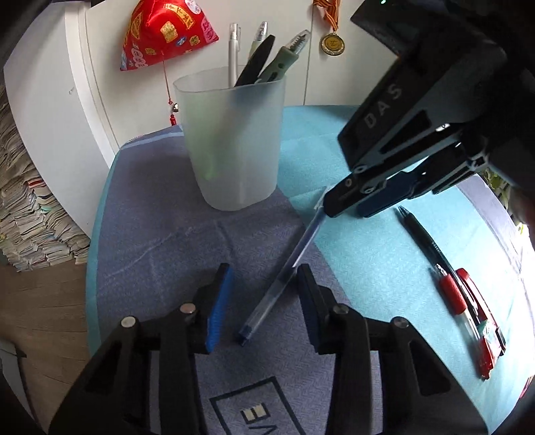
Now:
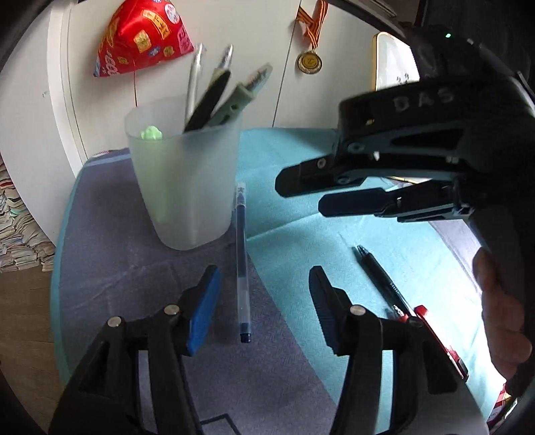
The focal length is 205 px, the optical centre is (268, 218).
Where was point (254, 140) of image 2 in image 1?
[290, 115]
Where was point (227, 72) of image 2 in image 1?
[272, 36]
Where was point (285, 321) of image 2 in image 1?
[335, 275]
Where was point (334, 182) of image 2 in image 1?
moved
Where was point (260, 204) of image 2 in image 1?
[303, 169]
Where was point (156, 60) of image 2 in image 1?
[183, 49]
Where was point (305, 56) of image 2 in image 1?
[327, 38]
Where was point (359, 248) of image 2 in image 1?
[400, 208]
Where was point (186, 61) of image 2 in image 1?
[212, 49]
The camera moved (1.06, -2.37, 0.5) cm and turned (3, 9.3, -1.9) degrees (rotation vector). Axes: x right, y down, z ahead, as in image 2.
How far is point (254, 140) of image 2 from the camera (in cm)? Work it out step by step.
In image 1: (290, 115)
Lens distortion: too large to triangulate
Estimated depth ≈ 27.4 cm
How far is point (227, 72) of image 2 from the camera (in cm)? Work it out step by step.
In image 1: (272, 36)
Lens distortion: too large to triangulate
Estimated depth ≈ 7.5 cm
